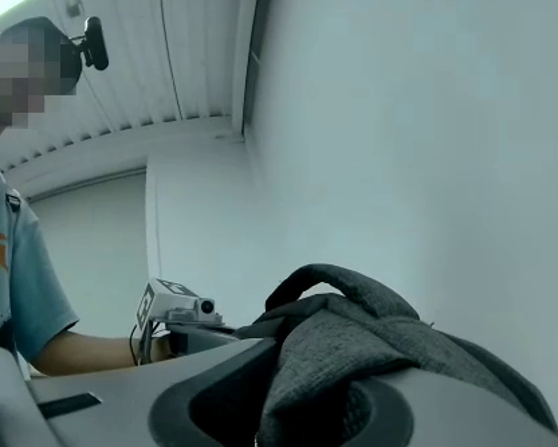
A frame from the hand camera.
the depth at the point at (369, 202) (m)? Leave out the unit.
0.566

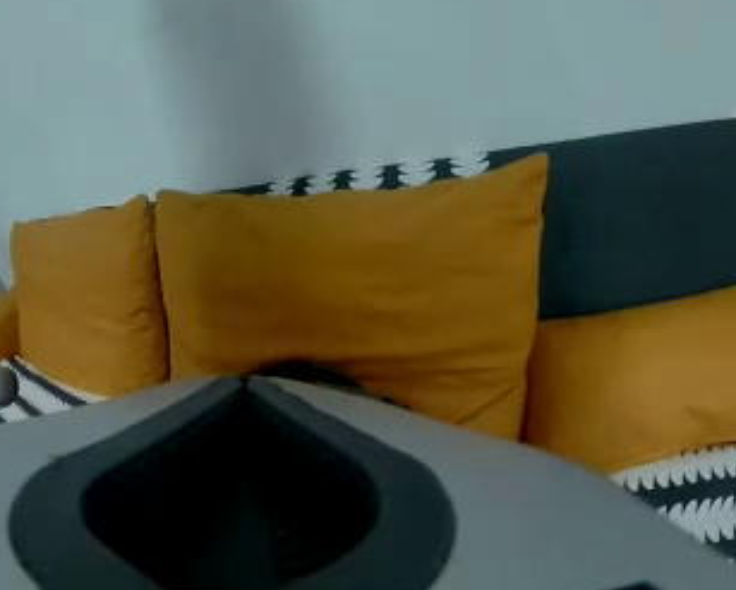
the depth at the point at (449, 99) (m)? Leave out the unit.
0.414

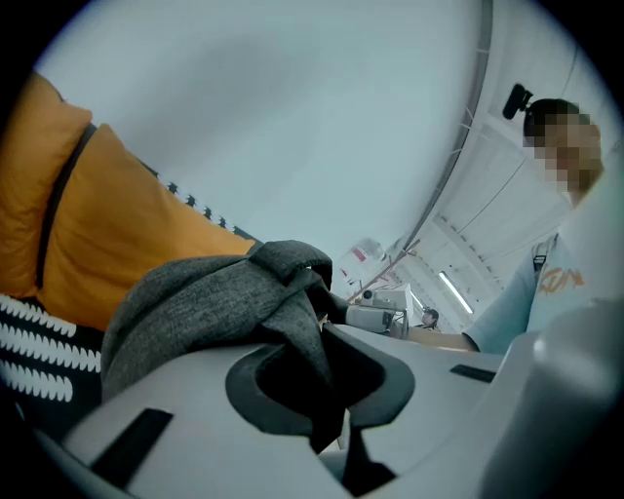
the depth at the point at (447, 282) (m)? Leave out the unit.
2.358

